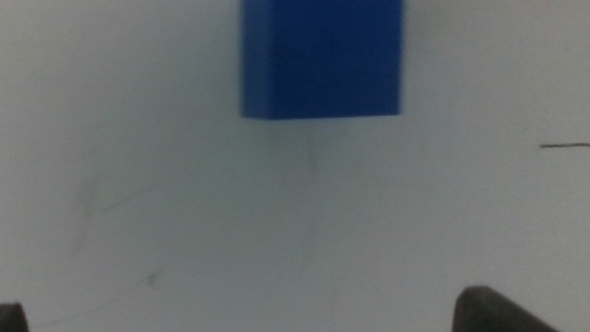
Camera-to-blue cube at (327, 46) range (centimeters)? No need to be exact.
24
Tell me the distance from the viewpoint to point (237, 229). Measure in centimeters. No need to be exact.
30
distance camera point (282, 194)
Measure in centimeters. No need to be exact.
30
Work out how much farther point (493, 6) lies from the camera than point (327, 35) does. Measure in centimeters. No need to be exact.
8
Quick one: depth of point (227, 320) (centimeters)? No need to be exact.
30
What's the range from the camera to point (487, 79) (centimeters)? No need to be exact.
32
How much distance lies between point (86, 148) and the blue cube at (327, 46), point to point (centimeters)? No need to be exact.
11
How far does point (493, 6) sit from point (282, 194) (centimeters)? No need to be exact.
12
